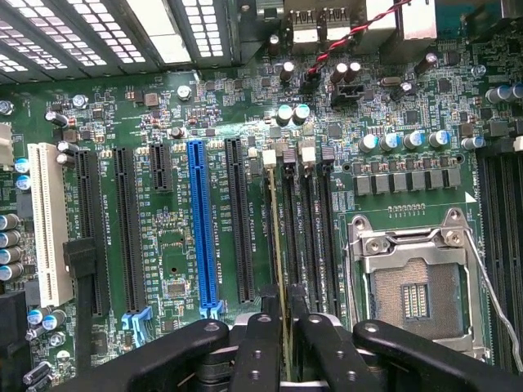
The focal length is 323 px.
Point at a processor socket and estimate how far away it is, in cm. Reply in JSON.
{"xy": [413, 290], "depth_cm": 18.4}
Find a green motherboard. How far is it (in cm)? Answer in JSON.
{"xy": [175, 244], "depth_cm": 18.3}
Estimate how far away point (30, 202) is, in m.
0.175
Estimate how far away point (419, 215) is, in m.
0.186
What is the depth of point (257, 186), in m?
0.184
